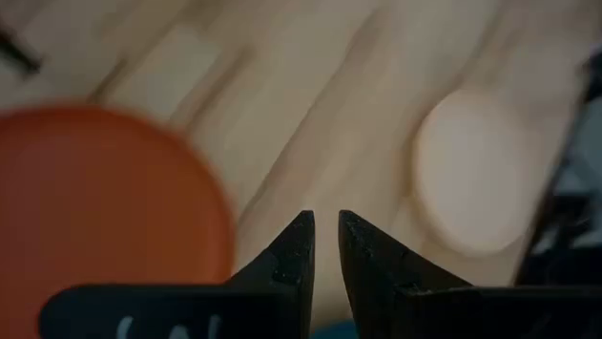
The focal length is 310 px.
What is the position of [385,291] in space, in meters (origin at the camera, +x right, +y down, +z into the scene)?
(0.018, 0.025, 0.063)

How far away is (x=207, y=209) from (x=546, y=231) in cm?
42.3

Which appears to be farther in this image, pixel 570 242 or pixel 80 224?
pixel 570 242

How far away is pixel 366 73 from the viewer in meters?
0.328

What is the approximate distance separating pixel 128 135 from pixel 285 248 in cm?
19.7

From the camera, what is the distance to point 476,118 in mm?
380

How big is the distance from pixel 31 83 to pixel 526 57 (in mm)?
569

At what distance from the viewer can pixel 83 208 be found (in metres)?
0.212

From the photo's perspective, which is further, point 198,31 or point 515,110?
point 515,110

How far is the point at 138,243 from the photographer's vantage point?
224mm

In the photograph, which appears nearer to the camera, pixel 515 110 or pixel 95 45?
pixel 95 45

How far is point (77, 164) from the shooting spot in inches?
8.32

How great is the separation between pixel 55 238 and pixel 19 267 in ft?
0.081

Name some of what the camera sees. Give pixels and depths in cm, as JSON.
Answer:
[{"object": "orange plate", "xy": [100, 199], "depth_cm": 21.6}]

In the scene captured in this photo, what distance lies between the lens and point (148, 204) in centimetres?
22.8

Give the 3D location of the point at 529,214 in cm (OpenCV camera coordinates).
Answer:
(30.2, 5.9, 40.3)

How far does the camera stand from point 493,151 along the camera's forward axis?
38.9 centimetres

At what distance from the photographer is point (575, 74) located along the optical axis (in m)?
0.486
